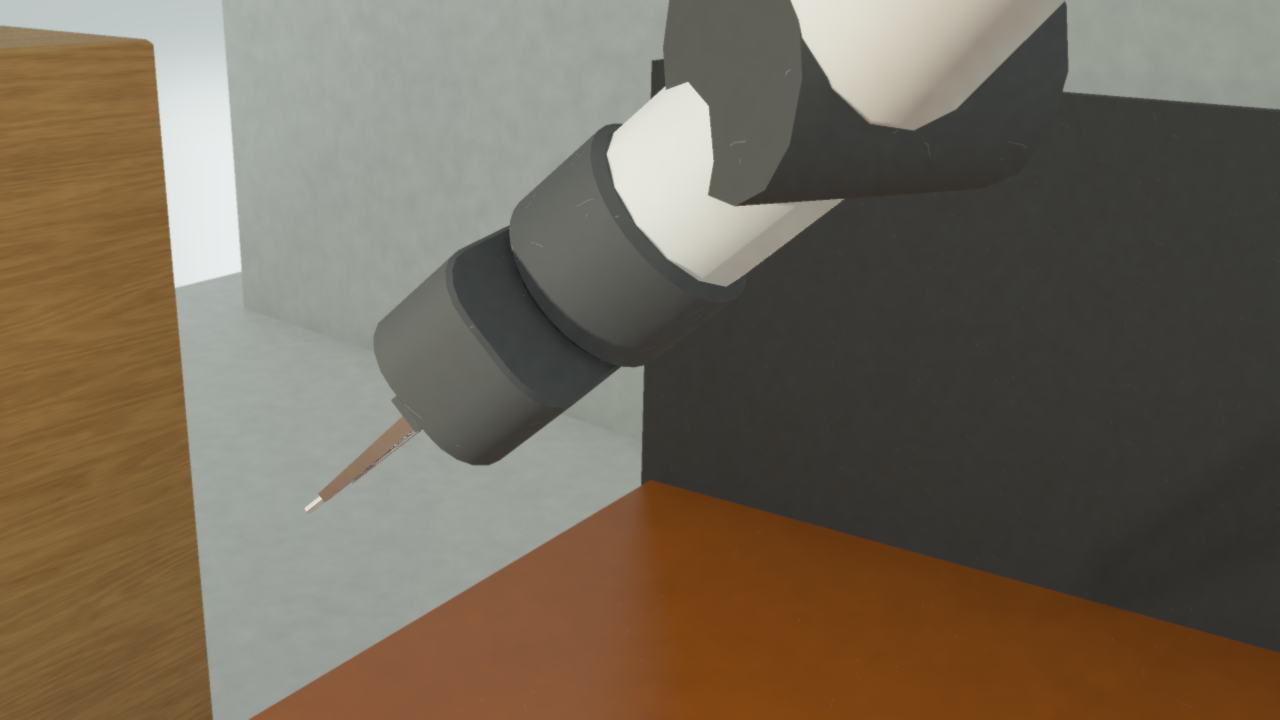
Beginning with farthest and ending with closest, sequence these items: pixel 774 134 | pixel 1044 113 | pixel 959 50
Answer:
pixel 1044 113, pixel 774 134, pixel 959 50

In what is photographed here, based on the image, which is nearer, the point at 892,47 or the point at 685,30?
the point at 892,47

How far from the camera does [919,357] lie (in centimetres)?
121.6

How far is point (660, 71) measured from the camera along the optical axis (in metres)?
1.291

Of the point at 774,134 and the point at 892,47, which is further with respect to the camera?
the point at 774,134

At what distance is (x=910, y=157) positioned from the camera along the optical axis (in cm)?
34.3

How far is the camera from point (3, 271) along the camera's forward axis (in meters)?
1.052

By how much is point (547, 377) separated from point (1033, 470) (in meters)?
0.893

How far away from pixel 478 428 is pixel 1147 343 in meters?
0.859

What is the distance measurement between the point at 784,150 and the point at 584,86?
142.38 inches

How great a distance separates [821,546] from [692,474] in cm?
17.5

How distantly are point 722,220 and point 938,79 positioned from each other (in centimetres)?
8.4

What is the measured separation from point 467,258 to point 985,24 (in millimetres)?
171

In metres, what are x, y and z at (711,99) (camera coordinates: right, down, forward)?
(0.019, -0.070, 0.355)

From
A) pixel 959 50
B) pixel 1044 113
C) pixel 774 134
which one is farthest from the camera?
pixel 1044 113

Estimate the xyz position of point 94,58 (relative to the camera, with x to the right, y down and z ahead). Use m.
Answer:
(-0.447, -0.247, 1.084)

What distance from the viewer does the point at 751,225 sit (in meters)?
0.367

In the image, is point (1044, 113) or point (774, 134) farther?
point (1044, 113)

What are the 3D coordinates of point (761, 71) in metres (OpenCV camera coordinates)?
(0.030, -0.072, 0.329)

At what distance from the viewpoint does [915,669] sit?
41.98 inches

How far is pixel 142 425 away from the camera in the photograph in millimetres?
1193

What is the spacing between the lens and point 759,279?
128.8cm

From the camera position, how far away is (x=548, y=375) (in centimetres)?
38.1
